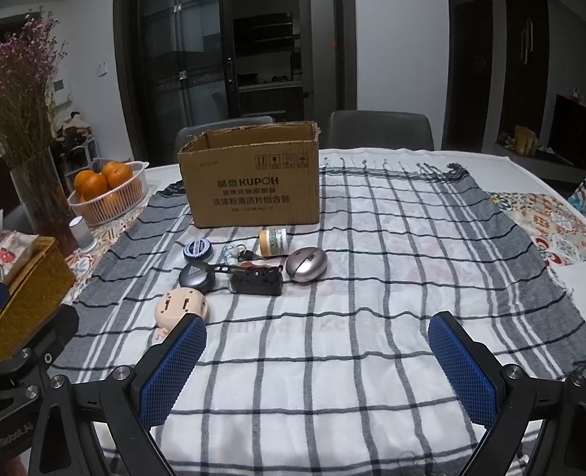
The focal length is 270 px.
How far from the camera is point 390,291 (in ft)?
1.071

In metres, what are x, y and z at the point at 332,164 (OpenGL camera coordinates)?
(0.102, 0.197, -0.694)

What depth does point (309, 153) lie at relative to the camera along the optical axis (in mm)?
385

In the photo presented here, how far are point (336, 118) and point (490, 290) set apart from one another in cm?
70.9

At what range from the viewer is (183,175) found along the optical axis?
42.0 centimetres

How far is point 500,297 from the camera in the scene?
281mm

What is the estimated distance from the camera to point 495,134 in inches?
82.45

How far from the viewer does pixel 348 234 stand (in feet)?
1.424

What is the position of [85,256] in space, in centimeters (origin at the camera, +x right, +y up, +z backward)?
(-45.2, -4.0, -45.4)

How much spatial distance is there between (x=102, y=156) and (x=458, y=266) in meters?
2.245

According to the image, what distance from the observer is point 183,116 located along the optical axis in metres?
1.601

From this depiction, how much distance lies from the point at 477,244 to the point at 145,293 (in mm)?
539

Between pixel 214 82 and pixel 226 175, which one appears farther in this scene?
pixel 214 82

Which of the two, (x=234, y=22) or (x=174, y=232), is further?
(x=234, y=22)

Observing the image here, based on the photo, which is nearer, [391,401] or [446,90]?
[391,401]

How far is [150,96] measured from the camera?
1504 millimetres

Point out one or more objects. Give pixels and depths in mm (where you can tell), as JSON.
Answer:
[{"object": "patterned mat", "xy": [549, 225]}, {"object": "mouse", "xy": [307, 264], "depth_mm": 347}]

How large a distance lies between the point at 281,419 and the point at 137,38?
212.4 centimetres
